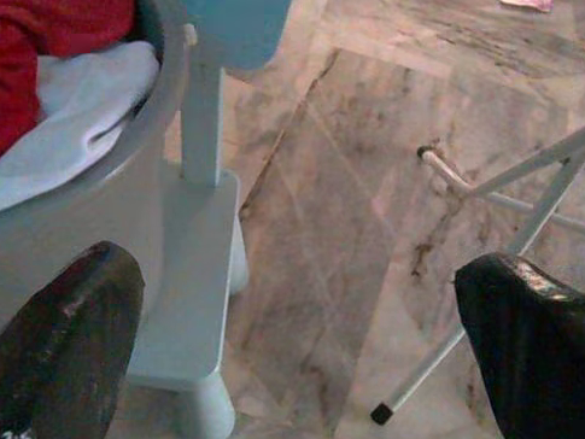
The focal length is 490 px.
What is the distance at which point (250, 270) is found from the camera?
0.887m

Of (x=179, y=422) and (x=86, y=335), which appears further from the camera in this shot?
(x=179, y=422)

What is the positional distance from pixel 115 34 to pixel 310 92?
2.776 feet

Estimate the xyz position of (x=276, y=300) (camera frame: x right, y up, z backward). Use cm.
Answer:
(-2.9, -14.6, -86.3)

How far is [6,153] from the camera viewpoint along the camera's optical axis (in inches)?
9.78

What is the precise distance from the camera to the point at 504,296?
8.3 cm

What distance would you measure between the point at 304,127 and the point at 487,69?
1.782 ft

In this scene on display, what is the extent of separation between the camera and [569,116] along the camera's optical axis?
122.8cm

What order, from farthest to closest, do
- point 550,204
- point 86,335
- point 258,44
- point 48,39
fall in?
point 550,204
point 258,44
point 48,39
point 86,335

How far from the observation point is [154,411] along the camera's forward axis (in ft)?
2.400

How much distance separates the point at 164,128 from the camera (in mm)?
276

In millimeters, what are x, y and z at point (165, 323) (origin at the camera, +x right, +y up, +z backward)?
(-139, -115, -520)

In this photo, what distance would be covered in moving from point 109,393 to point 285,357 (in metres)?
0.762

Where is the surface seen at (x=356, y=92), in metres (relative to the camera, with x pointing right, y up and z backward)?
(0.150, 0.301, -1.171)

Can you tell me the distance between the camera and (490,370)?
0.088m

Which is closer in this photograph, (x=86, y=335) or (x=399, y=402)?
(x=86, y=335)

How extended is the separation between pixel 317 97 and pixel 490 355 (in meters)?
1.101

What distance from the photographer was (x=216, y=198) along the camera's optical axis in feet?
2.035

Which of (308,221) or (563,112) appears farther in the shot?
(563,112)

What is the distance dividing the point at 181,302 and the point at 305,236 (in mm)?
436

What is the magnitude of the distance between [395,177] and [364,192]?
81 mm

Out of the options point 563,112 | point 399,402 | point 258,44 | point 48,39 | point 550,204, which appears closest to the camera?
point 48,39

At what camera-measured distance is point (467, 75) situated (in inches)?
49.65
